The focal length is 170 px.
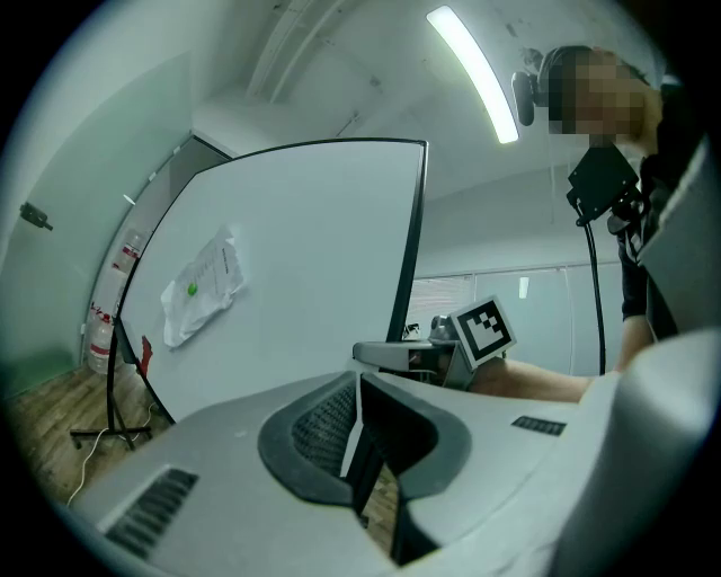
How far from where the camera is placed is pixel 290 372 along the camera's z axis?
23.6 centimetres

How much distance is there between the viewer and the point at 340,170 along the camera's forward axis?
0.361 metres

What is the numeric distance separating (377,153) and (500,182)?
8.984 feet

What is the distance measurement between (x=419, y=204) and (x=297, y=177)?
0.309 m

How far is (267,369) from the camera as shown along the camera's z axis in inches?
9.51

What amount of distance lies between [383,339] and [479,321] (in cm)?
12.7

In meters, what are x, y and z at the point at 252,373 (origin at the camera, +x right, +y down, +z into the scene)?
(-0.182, 0.145, 0.242)

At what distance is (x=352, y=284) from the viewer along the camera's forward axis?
0.887 ft

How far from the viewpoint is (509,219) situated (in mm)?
1669

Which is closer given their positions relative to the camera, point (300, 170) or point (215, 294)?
point (215, 294)

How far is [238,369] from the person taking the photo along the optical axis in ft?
0.813

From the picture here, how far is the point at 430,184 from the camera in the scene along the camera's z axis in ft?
7.414

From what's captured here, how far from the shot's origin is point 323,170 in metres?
0.369

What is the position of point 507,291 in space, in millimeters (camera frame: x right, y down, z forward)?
(1627, 35, 1543)

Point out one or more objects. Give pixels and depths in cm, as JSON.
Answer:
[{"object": "whiteboard", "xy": [294, 283], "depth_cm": 28.5}]

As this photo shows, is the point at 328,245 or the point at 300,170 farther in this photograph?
the point at 300,170

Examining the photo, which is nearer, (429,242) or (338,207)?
(338,207)

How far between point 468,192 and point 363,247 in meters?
2.900
